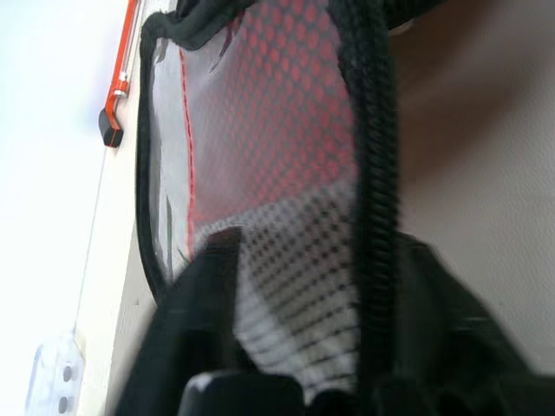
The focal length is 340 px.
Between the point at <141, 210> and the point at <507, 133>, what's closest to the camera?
The point at <507, 133>
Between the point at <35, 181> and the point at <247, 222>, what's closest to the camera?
The point at <247, 222>
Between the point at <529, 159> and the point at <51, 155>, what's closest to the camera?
The point at <529, 159>
